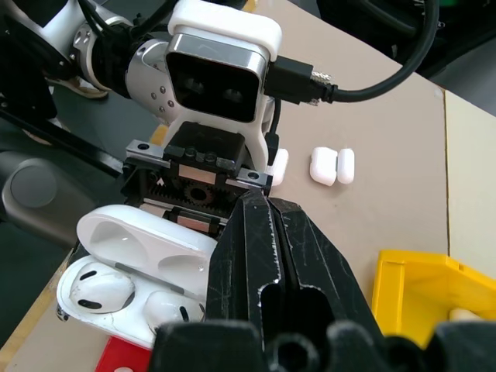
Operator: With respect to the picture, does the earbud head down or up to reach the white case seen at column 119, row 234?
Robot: up
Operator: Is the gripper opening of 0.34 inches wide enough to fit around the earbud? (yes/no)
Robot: No.
